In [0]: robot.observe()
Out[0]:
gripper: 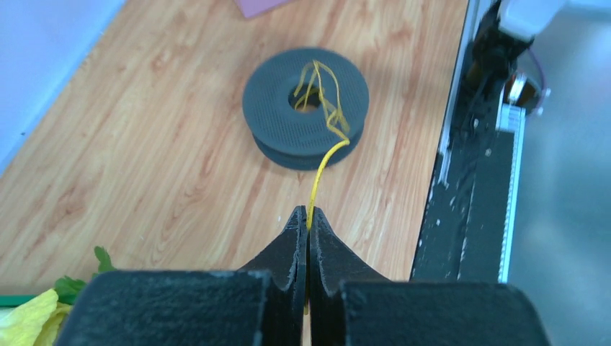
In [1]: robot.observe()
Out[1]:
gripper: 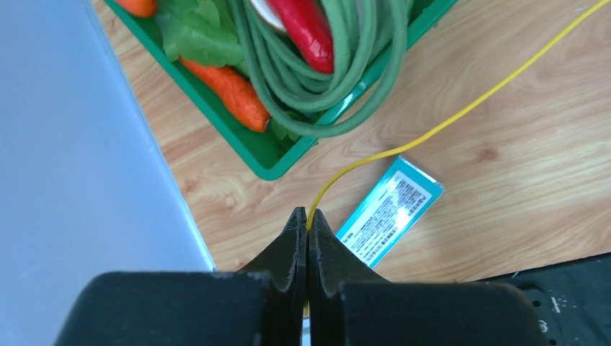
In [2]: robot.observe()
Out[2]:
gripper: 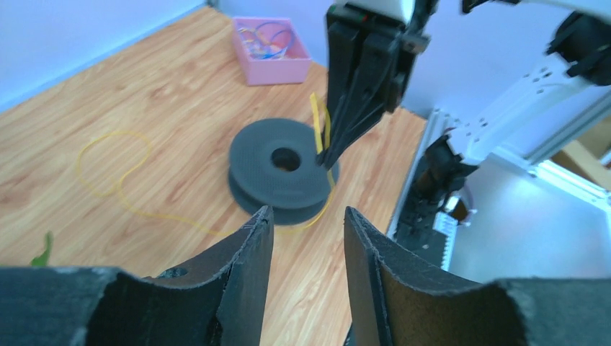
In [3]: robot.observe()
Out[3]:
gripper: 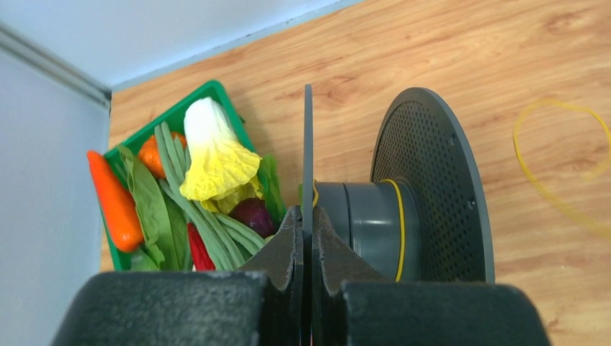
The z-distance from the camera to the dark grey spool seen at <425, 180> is 15.8 cm.
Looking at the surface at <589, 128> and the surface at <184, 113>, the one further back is the surface at <184, 113>.
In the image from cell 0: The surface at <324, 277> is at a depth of 7.1 cm.
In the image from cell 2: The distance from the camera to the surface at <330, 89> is 26.0 cm.
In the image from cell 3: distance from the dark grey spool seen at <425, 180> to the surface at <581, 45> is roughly 40.0 cm
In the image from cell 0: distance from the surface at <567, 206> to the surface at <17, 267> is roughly 85.9 cm
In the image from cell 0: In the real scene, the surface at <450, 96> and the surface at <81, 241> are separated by 67.0 cm, point to point.
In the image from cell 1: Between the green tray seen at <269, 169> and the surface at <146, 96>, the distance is 22.3 cm.
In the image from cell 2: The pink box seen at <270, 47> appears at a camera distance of 83.3 cm.
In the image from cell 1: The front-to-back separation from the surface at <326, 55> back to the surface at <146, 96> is 15.2 cm.
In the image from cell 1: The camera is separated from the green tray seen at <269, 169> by 28.5 cm.
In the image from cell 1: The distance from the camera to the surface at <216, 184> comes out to 38.6 cm.
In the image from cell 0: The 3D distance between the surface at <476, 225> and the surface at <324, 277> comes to 47.2 cm.
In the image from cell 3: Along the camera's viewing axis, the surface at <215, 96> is 47.4 cm out.
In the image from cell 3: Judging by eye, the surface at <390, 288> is 3.3 cm from the camera.
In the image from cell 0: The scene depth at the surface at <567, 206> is 47.6 cm.
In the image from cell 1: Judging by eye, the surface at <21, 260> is 29.2 cm from the camera.
